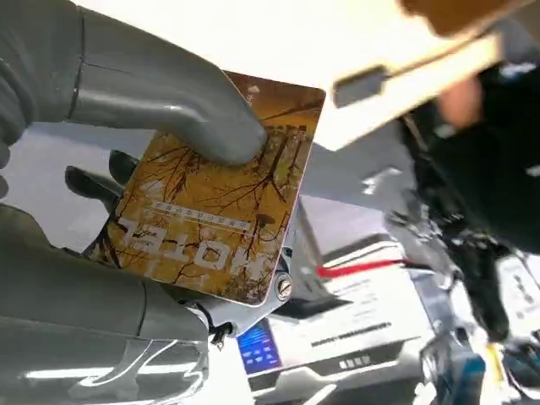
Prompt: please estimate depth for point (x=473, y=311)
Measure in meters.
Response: approx. 1.748 meters

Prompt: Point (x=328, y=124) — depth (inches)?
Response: approx. 23.1 inches

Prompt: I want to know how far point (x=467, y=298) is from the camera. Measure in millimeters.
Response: approx. 1749 millimeters

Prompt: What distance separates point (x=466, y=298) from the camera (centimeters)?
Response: approx. 174.9 centimeters

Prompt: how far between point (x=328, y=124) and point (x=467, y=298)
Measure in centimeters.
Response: approx. 155.0 centimeters

